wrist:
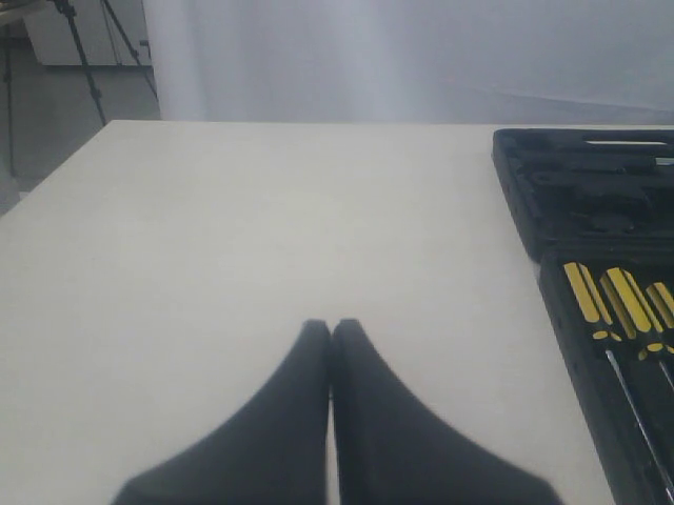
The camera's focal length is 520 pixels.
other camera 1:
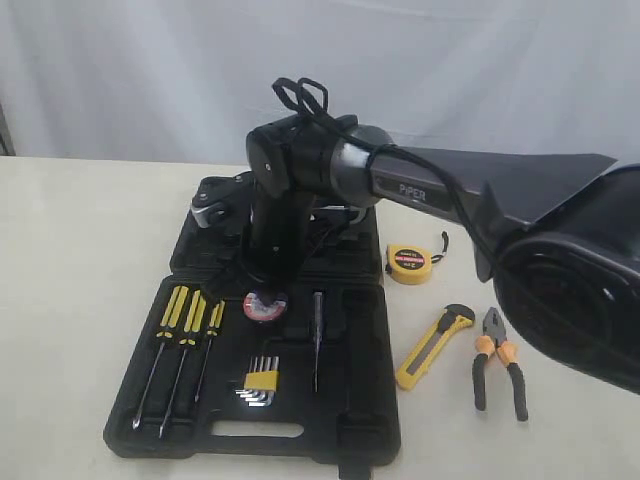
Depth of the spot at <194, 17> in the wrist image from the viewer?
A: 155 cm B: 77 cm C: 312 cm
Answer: B
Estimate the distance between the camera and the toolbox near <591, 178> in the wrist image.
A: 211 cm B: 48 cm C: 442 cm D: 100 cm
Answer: B
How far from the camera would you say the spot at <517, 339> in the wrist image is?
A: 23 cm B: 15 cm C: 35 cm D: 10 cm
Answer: C
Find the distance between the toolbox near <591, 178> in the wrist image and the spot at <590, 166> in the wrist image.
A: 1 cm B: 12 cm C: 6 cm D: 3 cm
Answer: D
